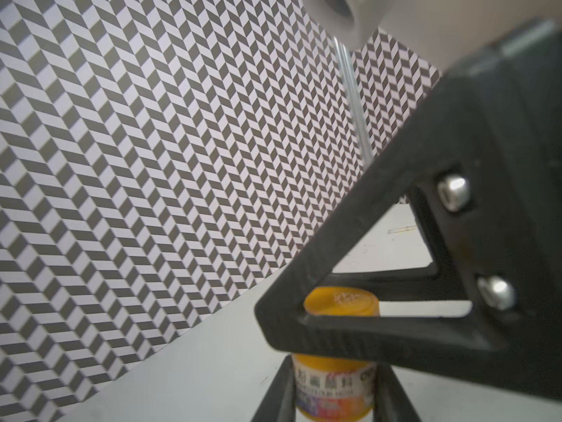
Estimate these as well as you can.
> Tell me how far it is between the point at (74, 362) and the lid at (341, 301). Measure in cm. Just the number.
60.2
> The point at (363, 156) and the point at (246, 180): distance? Measure in cm. Just the number.
43.0
> Depth-wise, how much farther is the point at (363, 156) than the point at (83, 134)? Measure in cm. Just the number.
32.4
> which of the lid at (341, 301) and the point at (524, 205) does the camera see from farther away
lid at (341, 301)
> Which of the two, the point at (361, 210) or the point at (178, 100), is further from the camera?
point at (178, 100)
